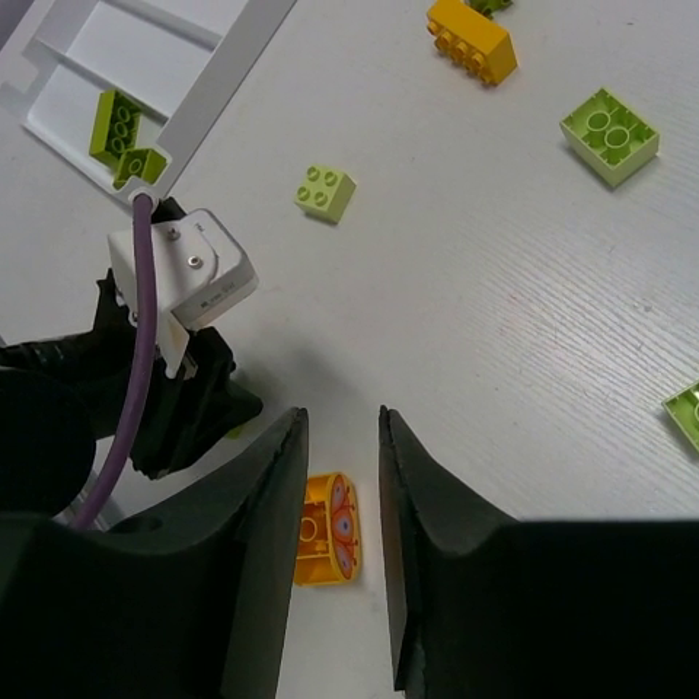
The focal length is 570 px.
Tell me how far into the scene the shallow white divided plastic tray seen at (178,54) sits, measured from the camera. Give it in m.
Looks like 0.535 m.
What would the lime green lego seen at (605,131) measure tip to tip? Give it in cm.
Around 5.1 cm, longest side.
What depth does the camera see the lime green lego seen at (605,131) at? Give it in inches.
13.0 in or so.
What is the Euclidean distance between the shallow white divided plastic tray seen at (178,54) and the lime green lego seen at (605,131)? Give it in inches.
16.1 in or so.
